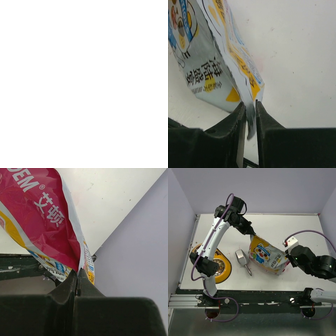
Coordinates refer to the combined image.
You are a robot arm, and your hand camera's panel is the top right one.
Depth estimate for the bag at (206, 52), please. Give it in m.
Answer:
The depth is 0.179 meters.
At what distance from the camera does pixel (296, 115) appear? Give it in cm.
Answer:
It's roughly 46.8 centimeters from the lens.
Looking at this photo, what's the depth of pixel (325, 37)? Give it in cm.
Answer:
51.8 centimeters.
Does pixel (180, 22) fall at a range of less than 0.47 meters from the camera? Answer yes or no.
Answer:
Yes
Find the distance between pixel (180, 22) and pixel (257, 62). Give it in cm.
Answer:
About 26.9 centimeters.
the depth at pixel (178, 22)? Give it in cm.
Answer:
The depth is 20.7 centimeters.
